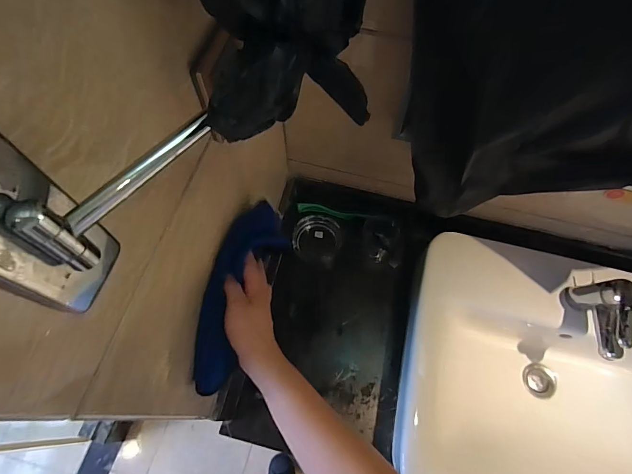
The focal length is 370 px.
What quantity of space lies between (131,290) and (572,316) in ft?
2.23

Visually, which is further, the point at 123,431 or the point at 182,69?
the point at 123,431

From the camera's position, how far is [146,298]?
1.037ft

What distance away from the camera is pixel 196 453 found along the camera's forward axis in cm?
124.4

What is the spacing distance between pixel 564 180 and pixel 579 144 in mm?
77

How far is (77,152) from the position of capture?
0.21 metres

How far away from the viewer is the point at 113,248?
244 millimetres

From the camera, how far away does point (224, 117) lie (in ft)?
0.66

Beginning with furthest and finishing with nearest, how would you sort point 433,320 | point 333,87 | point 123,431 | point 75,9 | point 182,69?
point 123,431
point 433,320
point 182,69
point 333,87
point 75,9

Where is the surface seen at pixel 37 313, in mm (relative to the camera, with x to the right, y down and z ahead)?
(-148, 40, 207)

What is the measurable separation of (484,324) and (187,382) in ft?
1.71

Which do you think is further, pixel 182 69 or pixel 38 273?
pixel 182 69

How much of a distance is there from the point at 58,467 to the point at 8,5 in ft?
4.97

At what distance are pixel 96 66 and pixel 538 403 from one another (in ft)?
2.73

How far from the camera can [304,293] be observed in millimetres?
731

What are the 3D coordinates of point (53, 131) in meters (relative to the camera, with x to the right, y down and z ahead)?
(-0.132, -0.054, 0.190)

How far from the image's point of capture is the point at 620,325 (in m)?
0.51

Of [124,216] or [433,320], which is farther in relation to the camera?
[433,320]

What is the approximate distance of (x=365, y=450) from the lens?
1.242 feet

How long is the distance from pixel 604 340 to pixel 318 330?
1.523 feet

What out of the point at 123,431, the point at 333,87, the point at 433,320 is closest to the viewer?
the point at 333,87

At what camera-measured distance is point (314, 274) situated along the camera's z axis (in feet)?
2.43

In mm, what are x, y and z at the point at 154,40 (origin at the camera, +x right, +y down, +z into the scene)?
(-108, -133, 245)
